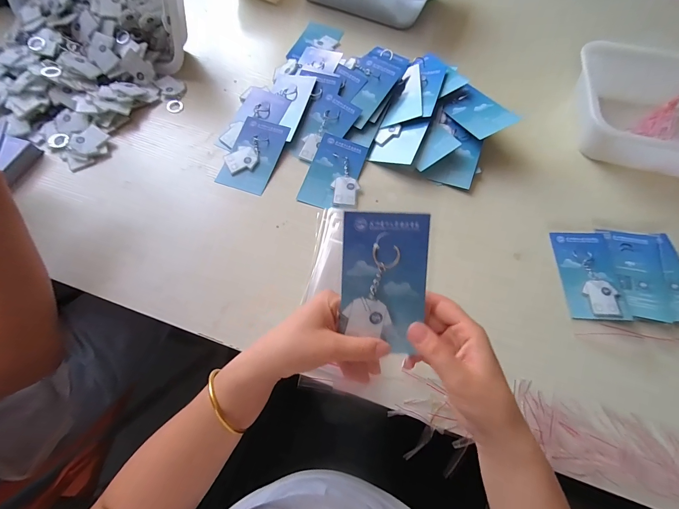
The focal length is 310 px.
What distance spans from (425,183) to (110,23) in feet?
2.121

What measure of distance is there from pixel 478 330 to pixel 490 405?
0.060 meters

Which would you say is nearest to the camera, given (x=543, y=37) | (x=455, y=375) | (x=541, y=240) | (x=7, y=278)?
(x=455, y=375)

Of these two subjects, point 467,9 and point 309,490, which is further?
point 467,9

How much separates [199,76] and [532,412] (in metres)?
0.765

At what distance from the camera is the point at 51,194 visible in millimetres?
498

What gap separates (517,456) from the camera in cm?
24.1

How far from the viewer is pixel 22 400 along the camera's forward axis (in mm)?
473

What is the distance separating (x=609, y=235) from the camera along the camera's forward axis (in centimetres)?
47.2

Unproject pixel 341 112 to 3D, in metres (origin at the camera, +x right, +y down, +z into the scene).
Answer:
(0.004, -0.246, 0.527)

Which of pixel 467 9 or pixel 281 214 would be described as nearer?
pixel 281 214

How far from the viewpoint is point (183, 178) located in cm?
49.5

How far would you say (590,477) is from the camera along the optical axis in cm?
32.9

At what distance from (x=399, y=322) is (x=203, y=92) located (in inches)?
22.30

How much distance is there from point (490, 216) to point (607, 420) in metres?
0.301

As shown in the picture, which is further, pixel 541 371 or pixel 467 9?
pixel 467 9

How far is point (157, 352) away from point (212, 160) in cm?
41.4

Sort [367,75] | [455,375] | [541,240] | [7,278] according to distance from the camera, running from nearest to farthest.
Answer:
[455,375] → [7,278] → [541,240] → [367,75]

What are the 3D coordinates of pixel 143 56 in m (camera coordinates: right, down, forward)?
(-0.358, -0.362, 0.558)

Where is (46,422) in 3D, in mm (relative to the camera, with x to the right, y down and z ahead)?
(-482, 276, 502)

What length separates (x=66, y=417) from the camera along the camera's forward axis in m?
0.524

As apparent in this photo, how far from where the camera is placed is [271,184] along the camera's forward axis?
0.490 metres

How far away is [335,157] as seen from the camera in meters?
0.507
